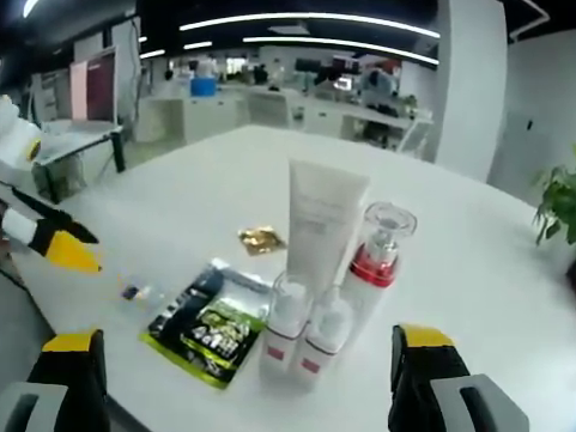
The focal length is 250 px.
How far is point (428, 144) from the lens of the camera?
102.27 inches

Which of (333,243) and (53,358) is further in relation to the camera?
(333,243)

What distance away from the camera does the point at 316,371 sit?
17.9 cm

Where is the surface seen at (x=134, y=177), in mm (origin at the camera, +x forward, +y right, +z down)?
(589, -408, -107)

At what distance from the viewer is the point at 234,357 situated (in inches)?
8.88

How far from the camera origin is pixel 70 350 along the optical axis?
5.9 cm

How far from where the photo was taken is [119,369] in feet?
0.60

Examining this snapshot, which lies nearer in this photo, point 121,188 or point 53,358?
point 53,358

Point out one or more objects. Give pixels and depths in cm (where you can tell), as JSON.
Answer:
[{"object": "tabletop", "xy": [467, 279]}, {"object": "green packet", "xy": [211, 327], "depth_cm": 25.3}, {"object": "tall white tube", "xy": [321, 225], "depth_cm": 19.3}]

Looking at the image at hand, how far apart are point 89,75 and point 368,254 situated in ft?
2.86

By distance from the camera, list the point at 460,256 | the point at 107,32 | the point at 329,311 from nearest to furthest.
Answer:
the point at 329,311 < the point at 460,256 < the point at 107,32

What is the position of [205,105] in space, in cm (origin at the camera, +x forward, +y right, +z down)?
(258.2, -89.9, -126.4)

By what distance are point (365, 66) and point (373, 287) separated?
15.446ft

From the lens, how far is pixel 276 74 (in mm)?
4167

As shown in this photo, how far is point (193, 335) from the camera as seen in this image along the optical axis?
0.787 feet

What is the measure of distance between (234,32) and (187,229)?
16.200ft

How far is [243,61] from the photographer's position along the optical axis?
13.502ft

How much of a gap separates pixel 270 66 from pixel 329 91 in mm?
1256
